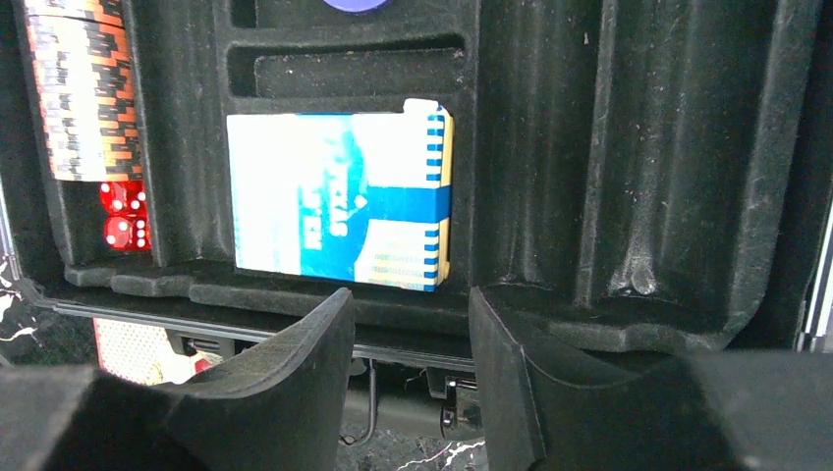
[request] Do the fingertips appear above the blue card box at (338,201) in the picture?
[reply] no
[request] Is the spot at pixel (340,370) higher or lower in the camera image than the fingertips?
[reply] lower
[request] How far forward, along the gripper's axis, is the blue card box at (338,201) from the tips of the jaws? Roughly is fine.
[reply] 39 mm
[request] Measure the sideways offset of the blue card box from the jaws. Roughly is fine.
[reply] 29 mm to the left
